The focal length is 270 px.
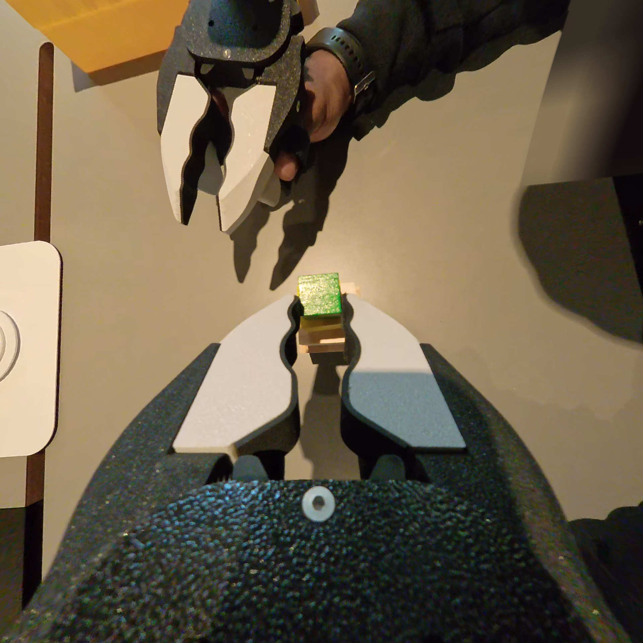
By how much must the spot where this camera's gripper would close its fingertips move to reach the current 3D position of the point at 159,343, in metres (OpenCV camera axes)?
(-0.166, 0.032, 0.133)

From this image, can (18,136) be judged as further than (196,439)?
Yes

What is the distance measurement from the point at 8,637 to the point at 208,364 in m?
0.42

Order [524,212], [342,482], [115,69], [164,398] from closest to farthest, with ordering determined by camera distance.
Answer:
[342,482] → [164,398] → [524,212] → [115,69]

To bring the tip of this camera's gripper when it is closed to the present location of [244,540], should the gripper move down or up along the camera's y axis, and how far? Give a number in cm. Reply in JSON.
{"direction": "down", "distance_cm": 4.6}

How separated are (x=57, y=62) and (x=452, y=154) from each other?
0.48 meters

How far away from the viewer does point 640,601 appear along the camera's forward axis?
18.1 cm

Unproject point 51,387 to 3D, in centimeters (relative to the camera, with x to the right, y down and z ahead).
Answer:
(-27.8, 6.8, 27.8)

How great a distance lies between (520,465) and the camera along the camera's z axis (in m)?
0.06

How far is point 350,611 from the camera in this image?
3.9 centimetres

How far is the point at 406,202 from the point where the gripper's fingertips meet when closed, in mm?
186

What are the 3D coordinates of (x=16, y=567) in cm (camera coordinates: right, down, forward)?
(-29.7, 24.0, 26.3)

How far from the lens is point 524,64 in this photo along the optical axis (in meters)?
0.27

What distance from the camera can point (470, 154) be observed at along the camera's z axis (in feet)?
0.88

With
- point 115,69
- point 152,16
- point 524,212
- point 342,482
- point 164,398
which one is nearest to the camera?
point 342,482

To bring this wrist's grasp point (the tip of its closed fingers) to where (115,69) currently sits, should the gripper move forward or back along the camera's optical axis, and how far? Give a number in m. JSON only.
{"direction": "forward", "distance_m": 0.177}

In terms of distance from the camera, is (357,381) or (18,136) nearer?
(357,381)

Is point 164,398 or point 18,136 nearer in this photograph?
point 164,398

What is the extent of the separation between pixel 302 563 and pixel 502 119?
14.86 inches

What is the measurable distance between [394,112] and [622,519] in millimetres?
420

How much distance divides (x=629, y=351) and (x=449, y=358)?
0.15m

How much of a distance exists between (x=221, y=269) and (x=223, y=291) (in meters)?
0.02

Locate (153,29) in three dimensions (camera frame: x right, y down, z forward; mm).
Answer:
(-182, -316, 292)

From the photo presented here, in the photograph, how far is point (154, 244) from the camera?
29.1cm

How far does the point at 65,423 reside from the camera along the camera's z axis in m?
0.28

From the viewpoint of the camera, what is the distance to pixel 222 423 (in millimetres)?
68

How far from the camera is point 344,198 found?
0.906ft
